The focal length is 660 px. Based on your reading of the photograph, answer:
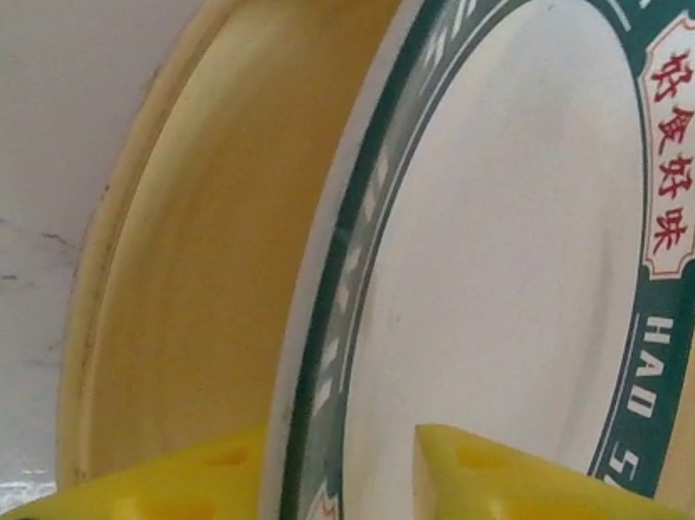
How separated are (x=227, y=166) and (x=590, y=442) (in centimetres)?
13.5

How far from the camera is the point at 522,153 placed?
0.154 m

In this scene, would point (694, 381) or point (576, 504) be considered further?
point (694, 381)

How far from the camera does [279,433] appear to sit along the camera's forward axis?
6.1 cm

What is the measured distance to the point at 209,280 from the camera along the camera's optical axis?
0.408ft

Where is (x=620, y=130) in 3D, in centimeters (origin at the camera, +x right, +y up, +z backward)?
(6.9, 3.3, -16.6)

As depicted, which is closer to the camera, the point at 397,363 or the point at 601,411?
the point at 397,363

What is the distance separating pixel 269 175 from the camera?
0.415 ft

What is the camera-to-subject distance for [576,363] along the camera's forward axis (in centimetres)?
18.5

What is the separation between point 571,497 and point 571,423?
126mm

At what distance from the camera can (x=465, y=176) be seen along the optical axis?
0.147 m

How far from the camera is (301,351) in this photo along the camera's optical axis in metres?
0.060

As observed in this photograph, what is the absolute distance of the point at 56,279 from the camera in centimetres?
11.6

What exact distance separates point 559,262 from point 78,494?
0.135 metres

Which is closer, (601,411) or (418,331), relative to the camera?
(418,331)

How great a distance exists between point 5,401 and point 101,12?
0.230 feet

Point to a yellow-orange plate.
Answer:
[182,274]

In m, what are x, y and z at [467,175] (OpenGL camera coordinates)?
(0.027, 0.019, -0.147)
